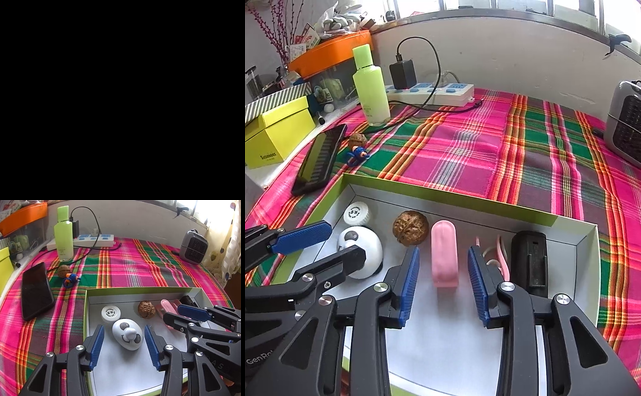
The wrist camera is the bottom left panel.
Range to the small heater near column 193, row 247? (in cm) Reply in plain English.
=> 29.9 cm.
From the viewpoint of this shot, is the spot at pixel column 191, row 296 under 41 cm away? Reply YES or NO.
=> YES
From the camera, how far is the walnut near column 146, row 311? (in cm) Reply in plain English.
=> Maybe 14.9 cm.
